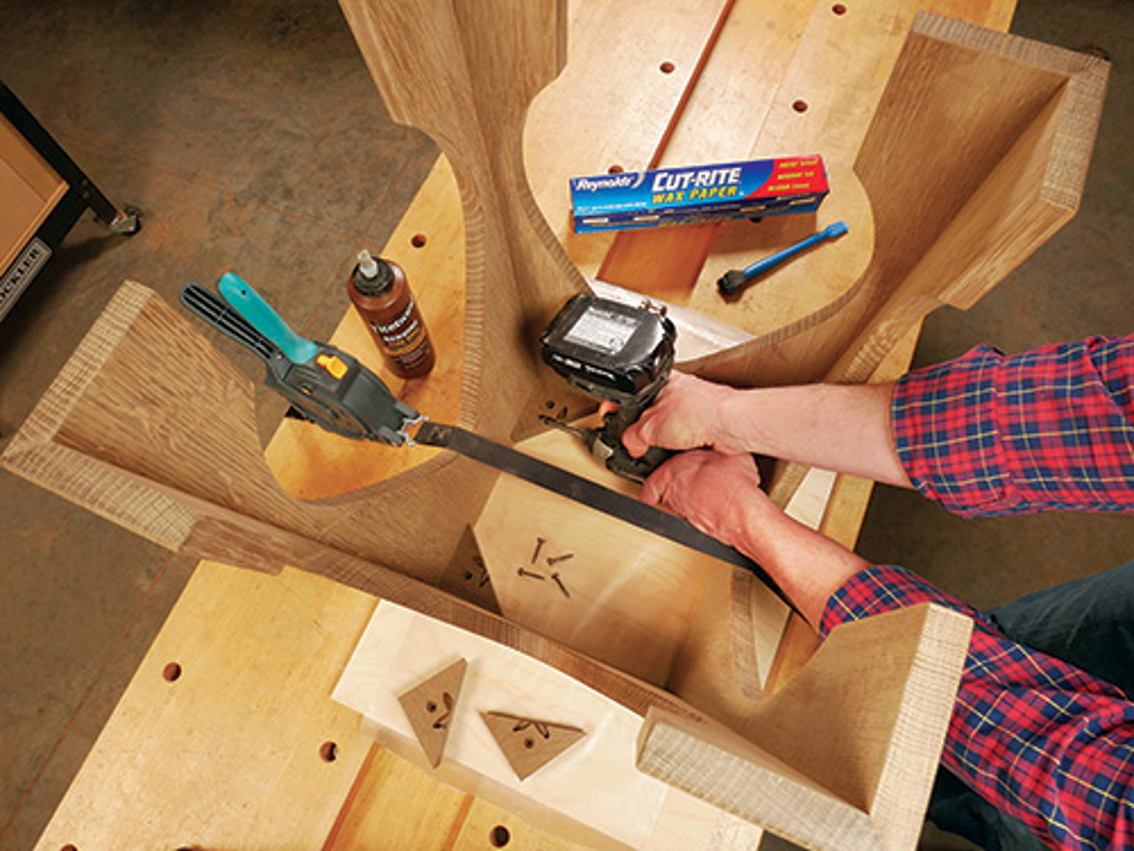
1. Camera distance of the triangular glue block with screw hole at (434,709)? Use m. A rough figure will do.
0.85 m
2. the depth at the curved plywood leg at (946,191)? Use m. A rough figure will do.
0.81 m
3. Tell me the distance from the viewpoint to the cordless drill. Use m. A rough figure will do.
0.81 m
